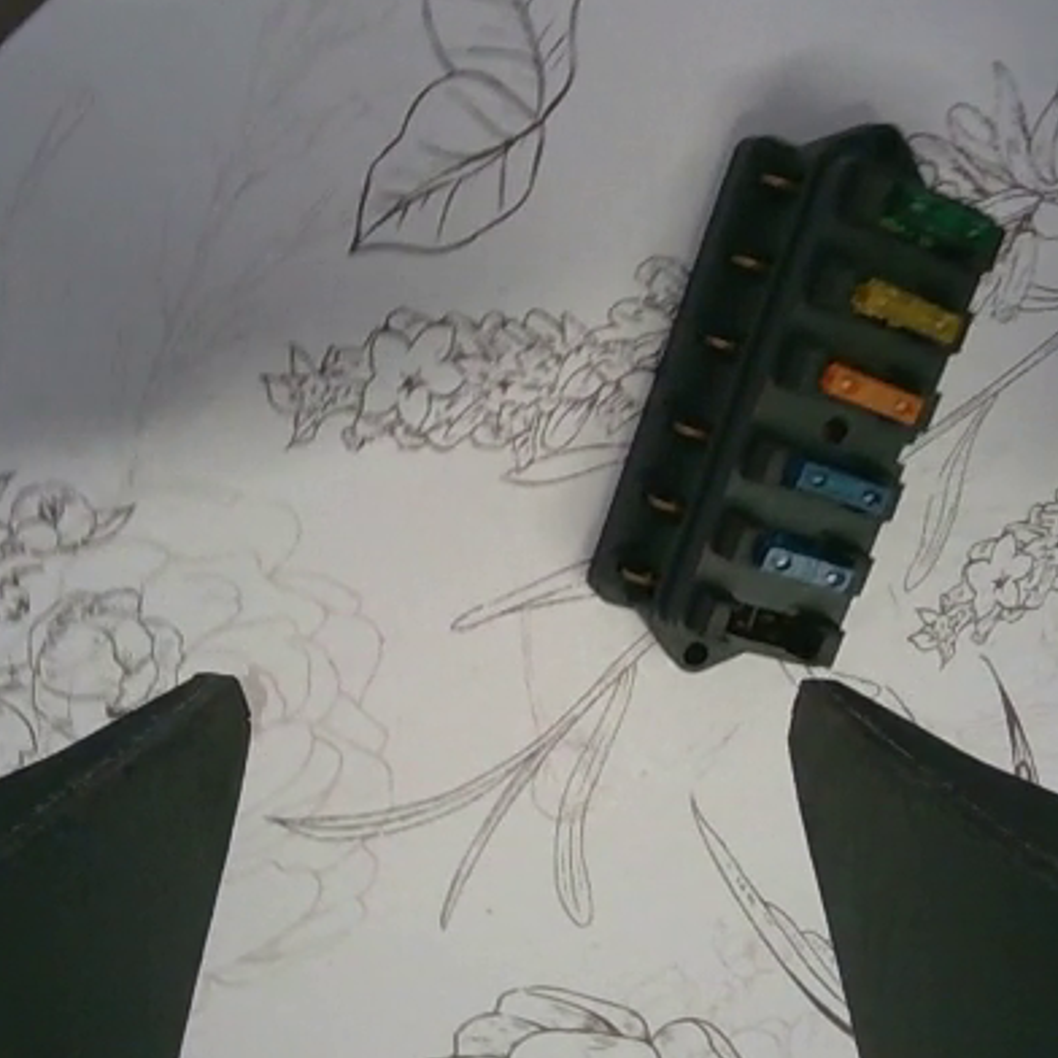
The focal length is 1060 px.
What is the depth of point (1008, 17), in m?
0.206
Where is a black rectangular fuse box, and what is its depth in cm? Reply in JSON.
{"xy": [824, 322], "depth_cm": 18.7}
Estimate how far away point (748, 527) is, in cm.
19.0
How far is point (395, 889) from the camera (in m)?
0.233
